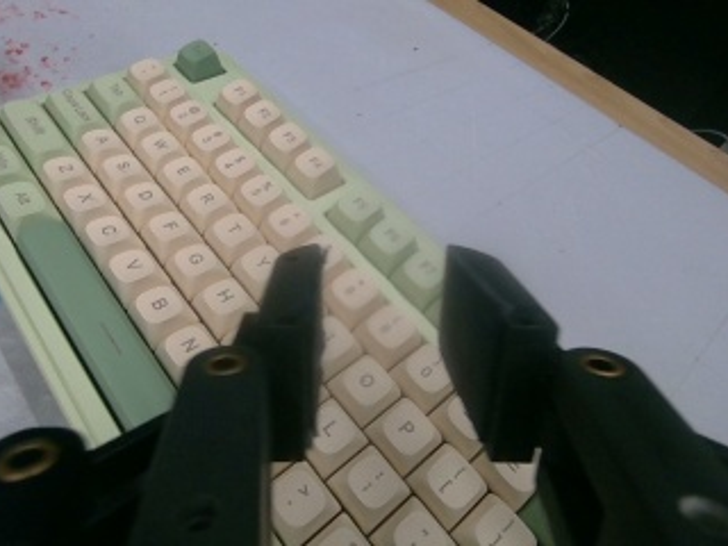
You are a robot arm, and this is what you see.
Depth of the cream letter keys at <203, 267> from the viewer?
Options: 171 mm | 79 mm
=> 171 mm
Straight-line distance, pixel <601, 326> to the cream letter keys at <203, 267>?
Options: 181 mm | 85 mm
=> 181 mm
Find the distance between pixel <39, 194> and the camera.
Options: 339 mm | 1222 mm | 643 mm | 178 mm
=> 178 mm
